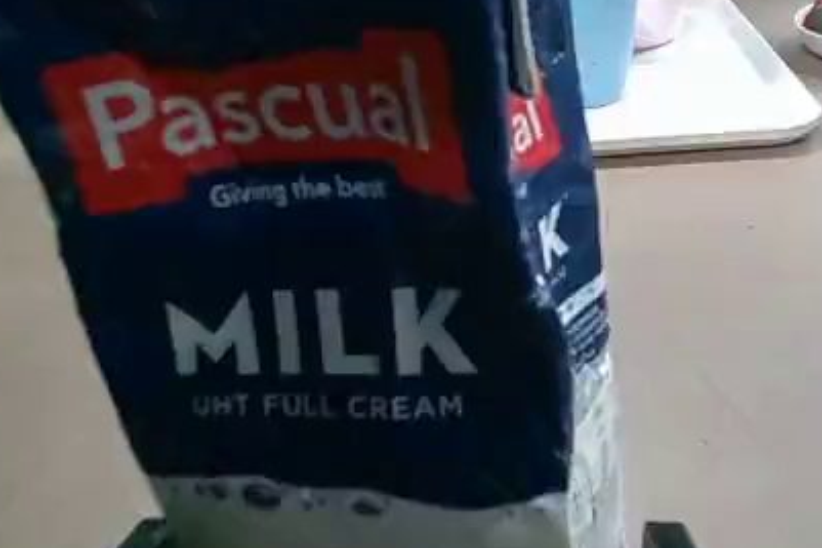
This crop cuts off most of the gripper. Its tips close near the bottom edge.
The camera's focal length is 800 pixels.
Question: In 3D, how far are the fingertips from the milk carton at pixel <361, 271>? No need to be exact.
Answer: approx. 0.08 meters

